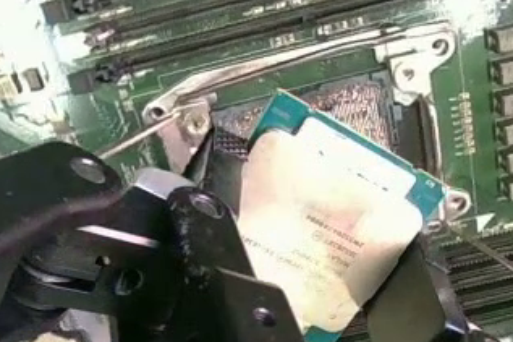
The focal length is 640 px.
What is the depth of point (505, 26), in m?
0.202
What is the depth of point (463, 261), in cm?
24.1
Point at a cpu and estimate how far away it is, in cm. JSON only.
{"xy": [334, 224], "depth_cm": 14.7}
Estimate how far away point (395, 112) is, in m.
0.213
